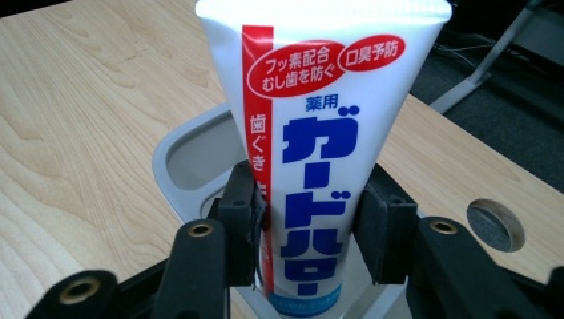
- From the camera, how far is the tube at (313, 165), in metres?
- About 0.074 m.
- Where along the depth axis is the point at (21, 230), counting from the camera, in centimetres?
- I'd estimate 21.5 cm.
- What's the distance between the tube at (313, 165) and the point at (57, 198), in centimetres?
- Straight line: 24.7 cm.
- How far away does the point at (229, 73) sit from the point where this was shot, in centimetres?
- Close to 6.5 cm.
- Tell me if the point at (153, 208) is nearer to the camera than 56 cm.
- yes
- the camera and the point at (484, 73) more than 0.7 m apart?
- yes
